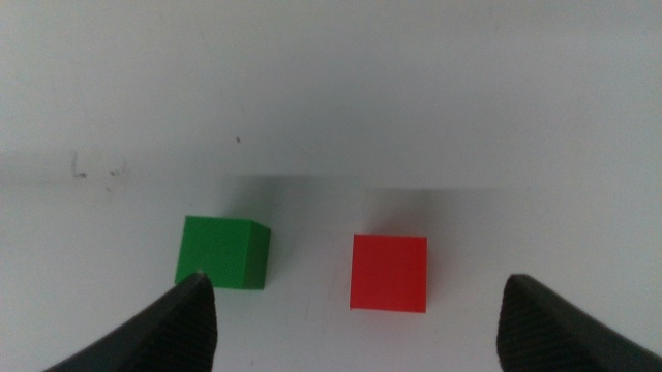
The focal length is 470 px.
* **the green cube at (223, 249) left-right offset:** Left by 77 mm
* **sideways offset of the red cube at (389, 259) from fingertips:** Right by 31 mm
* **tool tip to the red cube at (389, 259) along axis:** 162 mm
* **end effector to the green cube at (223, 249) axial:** 177 mm
